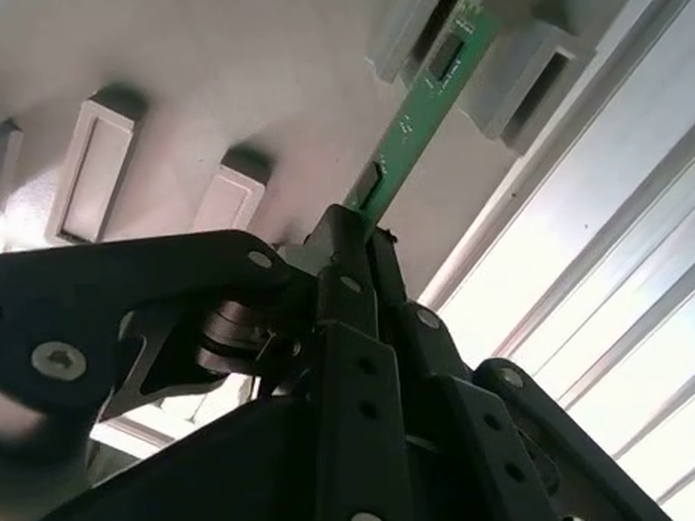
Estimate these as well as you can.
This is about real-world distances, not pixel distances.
Going straight from point (228, 281) to point (685, 396) covers 237 mm.
The distance separating the grey tray at (95, 174) and point (614, 21) is roughly 175 mm.
The depth of point (393, 230) is 222 mm.
In camera coordinates, the grey tray at (95, 174) has a depth of 201 mm.
The straight-line distance between point (393, 230) and point (508, 388) is 109 mm.
Of point (614, 21) and point (376, 443), the one with the larger depth is point (614, 21).
The distance of point (526, 192) from point (376, 443) is about 162 mm.
In camera coordinates, point (228, 281) has a depth of 104 mm.
